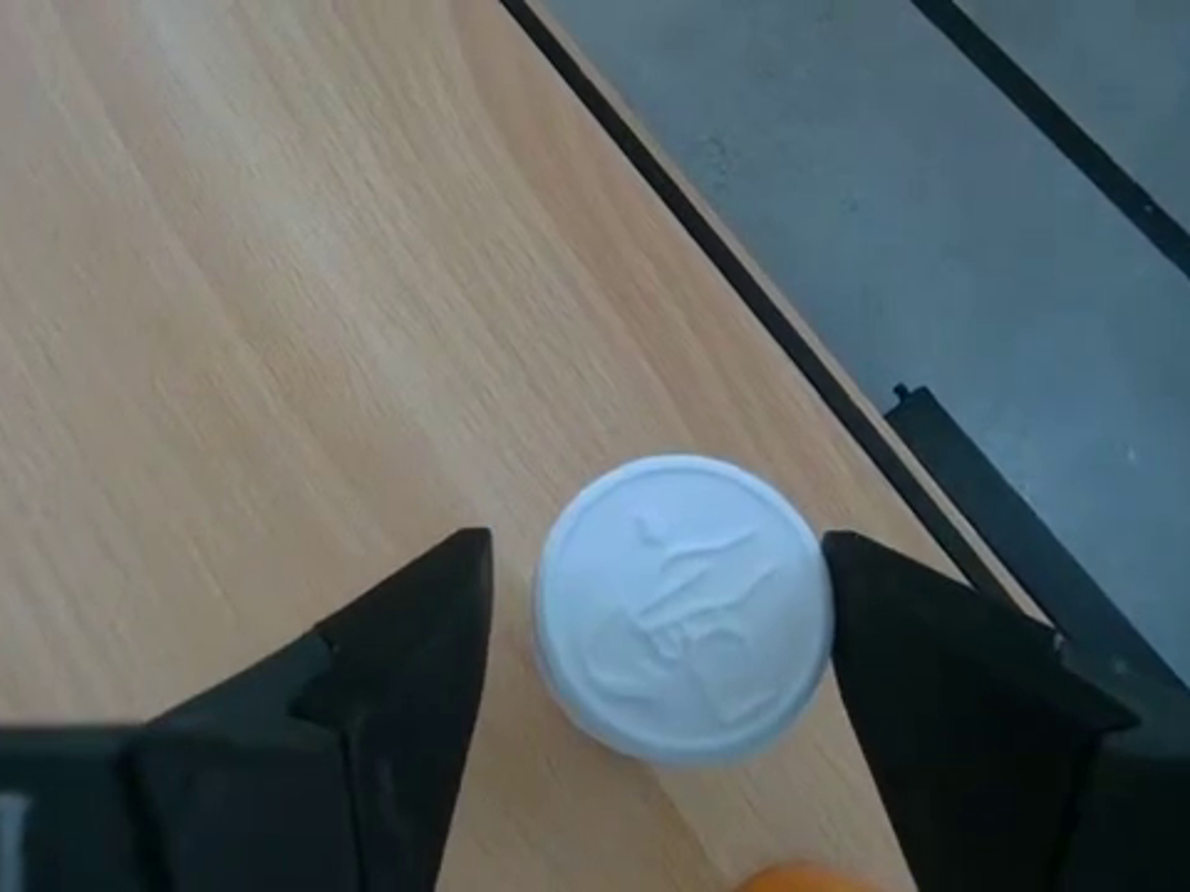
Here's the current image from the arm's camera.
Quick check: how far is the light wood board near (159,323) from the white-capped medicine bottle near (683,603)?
14.6 cm

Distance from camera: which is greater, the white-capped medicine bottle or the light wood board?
the light wood board

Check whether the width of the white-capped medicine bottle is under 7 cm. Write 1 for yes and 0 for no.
1

